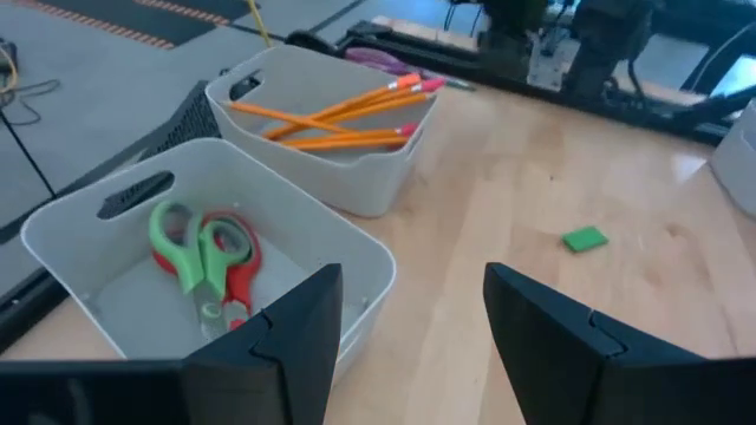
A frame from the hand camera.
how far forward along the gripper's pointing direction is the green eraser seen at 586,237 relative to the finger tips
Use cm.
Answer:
24.6
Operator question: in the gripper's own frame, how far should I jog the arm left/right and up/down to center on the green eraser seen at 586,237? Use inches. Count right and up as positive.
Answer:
7.5, -3.6
